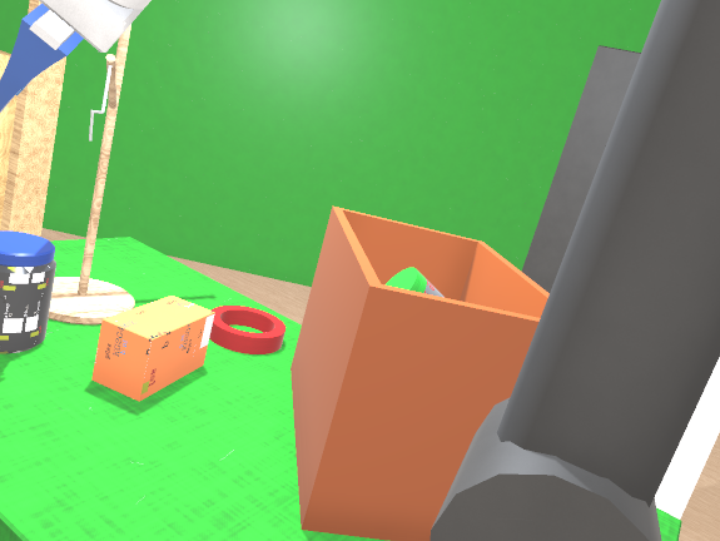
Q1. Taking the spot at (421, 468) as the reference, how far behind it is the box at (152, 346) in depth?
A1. 106 mm

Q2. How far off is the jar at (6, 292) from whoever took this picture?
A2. 633 mm

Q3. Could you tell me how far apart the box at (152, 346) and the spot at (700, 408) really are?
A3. 1654 mm

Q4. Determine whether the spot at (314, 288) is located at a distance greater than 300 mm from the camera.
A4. yes

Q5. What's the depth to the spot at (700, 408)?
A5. 1749 mm

